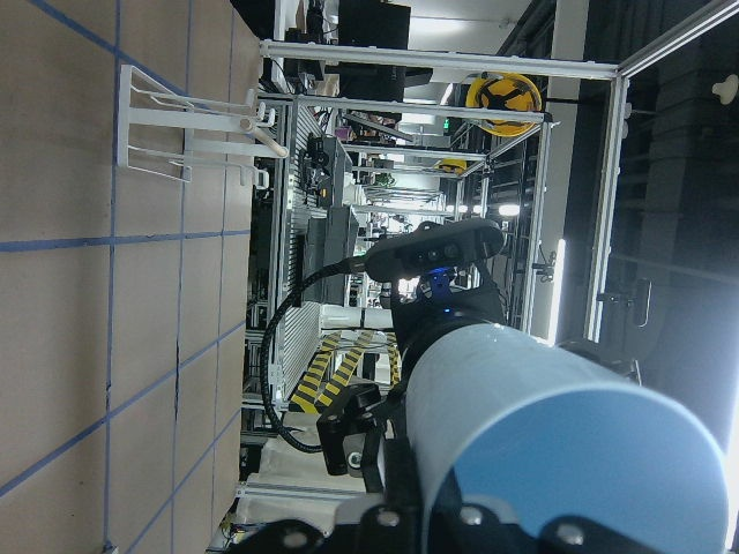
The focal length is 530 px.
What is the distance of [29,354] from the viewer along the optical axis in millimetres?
551

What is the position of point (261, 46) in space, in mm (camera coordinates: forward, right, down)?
(1355, -287, -583)

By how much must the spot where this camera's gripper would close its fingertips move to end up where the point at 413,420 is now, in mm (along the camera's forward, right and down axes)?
(-3, 0, -16)

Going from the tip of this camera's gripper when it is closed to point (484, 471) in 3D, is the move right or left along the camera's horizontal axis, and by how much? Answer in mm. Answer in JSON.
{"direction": "right", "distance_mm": 23}

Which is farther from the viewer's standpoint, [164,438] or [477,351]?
[164,438]

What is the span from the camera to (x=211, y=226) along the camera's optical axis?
109.3cm

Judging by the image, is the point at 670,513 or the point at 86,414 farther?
the point at 86,414

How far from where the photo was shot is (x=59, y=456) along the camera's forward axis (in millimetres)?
622

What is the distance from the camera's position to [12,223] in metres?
0.509

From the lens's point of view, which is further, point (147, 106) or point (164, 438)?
point (164, 438)

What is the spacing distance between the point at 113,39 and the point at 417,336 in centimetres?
59.5

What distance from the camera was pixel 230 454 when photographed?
1.393 meters

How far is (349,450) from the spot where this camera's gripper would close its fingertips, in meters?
0.111

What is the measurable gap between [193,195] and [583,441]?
0.925 meters

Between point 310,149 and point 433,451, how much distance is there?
2.125 meters

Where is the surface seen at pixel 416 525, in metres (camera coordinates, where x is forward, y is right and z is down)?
(0.116, 0.009, 0.054)

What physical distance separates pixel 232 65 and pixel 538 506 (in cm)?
116.3

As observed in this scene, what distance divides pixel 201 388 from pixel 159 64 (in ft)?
2.088

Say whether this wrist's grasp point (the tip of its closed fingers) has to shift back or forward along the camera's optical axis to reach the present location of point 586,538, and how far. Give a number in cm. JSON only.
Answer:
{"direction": "back", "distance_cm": 5.8}

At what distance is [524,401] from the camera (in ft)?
0.397

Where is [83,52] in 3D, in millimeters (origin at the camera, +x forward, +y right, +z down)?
(602, -329, -253)

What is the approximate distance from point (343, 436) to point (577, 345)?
0.416 ft

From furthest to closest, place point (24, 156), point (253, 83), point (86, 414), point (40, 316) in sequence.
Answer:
point (253, 83)
point (86, 414)
point (40, 316)
point (24, 156)

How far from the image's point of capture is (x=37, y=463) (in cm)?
58.0

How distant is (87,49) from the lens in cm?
60.6

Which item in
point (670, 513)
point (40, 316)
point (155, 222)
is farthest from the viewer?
point (155, 222)

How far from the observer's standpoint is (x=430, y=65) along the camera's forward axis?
4.754ft
